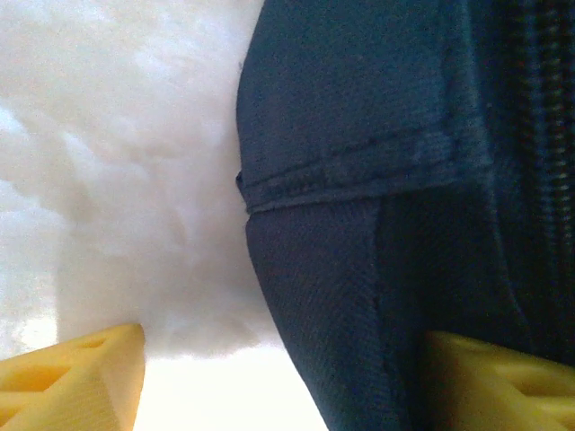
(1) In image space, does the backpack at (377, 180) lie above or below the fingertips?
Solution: Above
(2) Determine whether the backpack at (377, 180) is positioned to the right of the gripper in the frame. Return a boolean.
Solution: True
